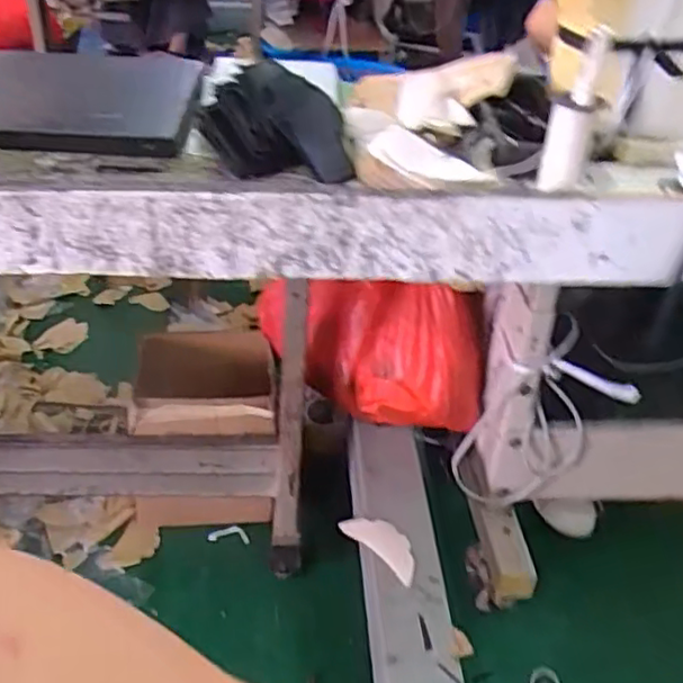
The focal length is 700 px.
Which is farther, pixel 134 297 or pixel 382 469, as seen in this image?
pixel 134 297

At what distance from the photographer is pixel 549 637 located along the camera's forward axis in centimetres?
126.7

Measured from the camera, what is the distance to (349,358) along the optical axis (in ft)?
3.902

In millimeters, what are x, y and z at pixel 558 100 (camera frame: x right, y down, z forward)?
(243, -270, 778)

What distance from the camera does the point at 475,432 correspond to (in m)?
1.189

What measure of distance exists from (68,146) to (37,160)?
45 mm

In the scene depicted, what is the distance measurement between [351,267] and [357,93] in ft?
1.703

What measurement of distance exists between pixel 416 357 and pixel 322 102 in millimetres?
458

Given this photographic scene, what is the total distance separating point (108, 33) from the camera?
225.0 centimetres

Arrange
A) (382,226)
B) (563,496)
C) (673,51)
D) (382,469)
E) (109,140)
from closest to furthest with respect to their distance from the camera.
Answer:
(382,226) → (109,140) → (673,51) → (382,469) → (563,496)

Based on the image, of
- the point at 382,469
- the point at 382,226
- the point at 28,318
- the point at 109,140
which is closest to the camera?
the point at 382,226

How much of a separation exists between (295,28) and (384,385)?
1.618 metres

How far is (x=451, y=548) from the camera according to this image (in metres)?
1.377

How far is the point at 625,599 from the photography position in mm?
1376

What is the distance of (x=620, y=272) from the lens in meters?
0.811

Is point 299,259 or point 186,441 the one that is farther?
point 186,441

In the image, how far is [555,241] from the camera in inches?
30.41

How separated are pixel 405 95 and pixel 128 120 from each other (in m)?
0.515

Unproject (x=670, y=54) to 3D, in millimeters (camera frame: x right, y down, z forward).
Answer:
(469, -410, 992)

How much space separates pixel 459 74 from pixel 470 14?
1650 millimetres

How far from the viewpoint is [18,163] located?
0.886m

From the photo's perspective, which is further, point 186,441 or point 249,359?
point 249,359

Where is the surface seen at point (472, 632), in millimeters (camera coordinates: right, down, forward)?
(232, 519, 1264)
